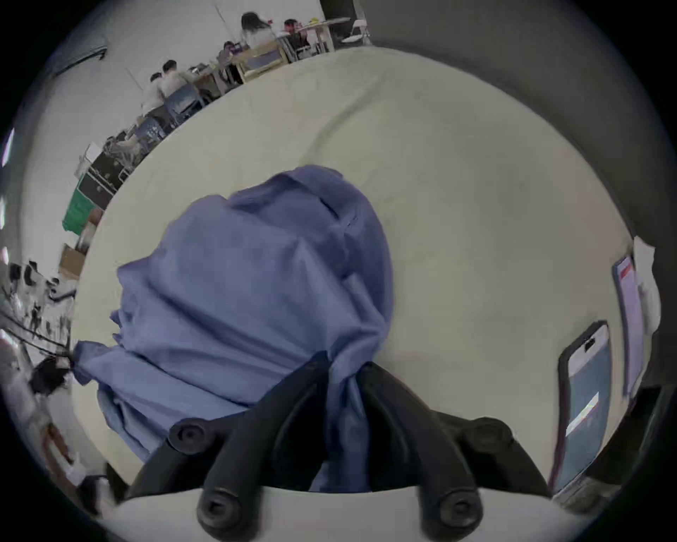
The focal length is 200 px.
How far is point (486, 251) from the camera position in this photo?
122 mm

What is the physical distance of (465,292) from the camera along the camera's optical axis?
0.397 ft

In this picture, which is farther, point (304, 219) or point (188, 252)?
point (188, 252)

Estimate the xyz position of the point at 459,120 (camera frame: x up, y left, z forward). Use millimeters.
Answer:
(198, -159, 182)

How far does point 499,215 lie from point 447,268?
0.238 feet

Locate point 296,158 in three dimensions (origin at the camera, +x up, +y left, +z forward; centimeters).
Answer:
(13.2, 4.9, 20.9)

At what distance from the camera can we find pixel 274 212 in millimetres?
184

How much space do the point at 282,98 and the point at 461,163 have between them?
415 mm

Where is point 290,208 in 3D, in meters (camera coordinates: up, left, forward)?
(0.060, 0.045, 0.182)

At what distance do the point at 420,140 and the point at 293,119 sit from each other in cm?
21.0

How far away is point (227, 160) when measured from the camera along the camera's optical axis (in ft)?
0.86

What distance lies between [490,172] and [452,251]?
0.349 ft

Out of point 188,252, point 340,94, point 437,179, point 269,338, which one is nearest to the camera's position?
point 437,179

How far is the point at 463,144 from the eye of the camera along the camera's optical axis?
16.4cm

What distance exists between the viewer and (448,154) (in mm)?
163

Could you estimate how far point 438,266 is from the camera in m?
0.13

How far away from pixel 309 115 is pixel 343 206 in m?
0.21

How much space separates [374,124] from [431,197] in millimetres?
140

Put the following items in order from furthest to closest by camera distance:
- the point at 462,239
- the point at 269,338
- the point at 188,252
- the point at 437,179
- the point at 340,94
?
the point at 340,94 → the point at 188,252 → the point at 269,338 → the point at 437,179 → the point at 462,239

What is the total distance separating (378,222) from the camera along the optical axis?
15.5 cm

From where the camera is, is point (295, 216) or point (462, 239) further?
point (295, 216)

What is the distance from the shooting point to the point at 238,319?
0.603 ft

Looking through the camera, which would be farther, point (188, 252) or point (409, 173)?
point (188, 252)
